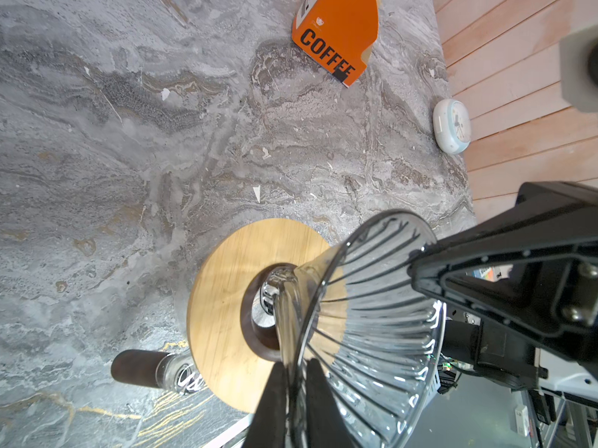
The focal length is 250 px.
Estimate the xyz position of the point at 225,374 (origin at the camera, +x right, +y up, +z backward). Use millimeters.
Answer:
(-44, -85, -148)

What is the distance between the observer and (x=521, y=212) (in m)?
0.131

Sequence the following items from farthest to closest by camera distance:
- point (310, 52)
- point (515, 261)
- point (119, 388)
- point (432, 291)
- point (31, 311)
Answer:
point (310, 52)
point (119, 388)
point (31, 311)
point (432, 291)
point (515, 261)

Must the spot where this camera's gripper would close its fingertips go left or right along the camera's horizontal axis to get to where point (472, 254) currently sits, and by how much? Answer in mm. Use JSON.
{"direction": "right", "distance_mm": 86}

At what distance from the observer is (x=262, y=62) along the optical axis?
0.326 meters

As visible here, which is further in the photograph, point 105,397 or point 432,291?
point 105,397

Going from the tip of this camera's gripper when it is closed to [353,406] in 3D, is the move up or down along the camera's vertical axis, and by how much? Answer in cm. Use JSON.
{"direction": "down", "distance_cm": 3.4}

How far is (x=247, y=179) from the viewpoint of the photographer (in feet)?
0.983

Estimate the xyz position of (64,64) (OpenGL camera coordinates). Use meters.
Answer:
(-0.203, 0.129, -0.217)

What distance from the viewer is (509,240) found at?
0.117 metres

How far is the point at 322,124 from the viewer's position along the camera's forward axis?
1.222ft

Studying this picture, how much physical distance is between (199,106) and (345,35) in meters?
0.210

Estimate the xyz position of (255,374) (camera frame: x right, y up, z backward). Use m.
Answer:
(-0.028, -0.090, -0.157)

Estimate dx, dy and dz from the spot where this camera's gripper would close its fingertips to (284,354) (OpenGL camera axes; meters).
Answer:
(-0.004, 0.005, -0.005)

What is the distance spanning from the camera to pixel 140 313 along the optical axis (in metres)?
0.228

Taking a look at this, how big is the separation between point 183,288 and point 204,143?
0.145 metres

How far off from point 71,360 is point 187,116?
232 millimetres

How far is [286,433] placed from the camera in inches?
2.75

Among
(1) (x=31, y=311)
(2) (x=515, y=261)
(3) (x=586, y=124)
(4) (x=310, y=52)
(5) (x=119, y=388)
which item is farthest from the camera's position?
(3) (x=586, y=124)

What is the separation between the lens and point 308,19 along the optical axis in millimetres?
323

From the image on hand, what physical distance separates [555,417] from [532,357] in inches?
23.58

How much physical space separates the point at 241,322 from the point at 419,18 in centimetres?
68.2

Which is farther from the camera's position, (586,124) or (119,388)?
(586,124)

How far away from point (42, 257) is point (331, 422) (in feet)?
0.829

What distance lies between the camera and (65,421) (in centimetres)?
19.3

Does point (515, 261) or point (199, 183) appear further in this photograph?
point (199, 183)

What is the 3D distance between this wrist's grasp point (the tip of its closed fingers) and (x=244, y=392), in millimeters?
81
